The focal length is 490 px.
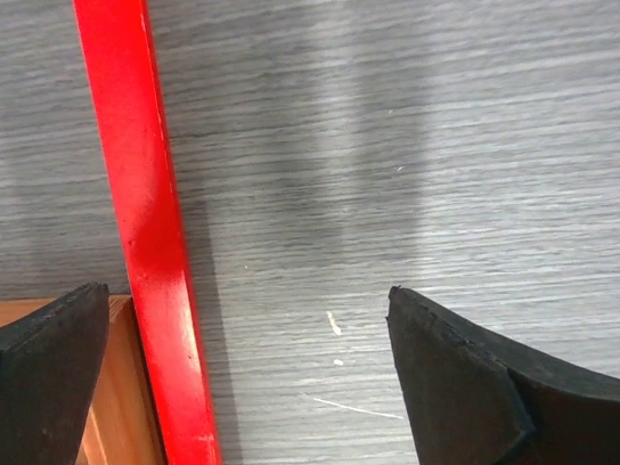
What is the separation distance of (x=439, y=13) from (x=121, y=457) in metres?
0.18

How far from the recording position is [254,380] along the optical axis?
0.20m

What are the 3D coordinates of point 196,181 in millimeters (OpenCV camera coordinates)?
(-41, -18, 173)

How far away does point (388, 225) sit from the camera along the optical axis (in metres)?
0.18

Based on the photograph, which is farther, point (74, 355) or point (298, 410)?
point (298, 410)

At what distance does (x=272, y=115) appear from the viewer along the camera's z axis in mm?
166

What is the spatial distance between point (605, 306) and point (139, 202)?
16.9 centimetres

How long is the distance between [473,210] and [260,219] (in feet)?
0.24

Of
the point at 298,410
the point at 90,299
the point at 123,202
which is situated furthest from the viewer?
the point at 298,410

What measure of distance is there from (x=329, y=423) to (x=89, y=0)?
17.7 centimetres

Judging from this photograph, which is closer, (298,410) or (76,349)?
(76,349)

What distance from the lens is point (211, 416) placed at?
0.589 ft

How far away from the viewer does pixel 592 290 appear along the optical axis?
18.8 cm

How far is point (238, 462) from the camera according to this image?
213 mm

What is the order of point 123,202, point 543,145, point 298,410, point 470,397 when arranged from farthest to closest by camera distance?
1. point 298,410
2. point 543,145
3. point 123,202
4. point 470,397

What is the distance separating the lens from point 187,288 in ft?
0.53

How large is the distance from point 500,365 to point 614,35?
12.5 centimetres

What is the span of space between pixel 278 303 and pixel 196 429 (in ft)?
0.18

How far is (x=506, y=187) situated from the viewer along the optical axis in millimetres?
175

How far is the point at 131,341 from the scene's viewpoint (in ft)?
0.60

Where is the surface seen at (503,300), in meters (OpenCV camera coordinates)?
(0.070, 0.025, 0.189)

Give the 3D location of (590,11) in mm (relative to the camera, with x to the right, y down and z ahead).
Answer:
(84, -67, 159)

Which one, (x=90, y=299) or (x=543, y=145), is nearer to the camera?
(x=90, y=299)
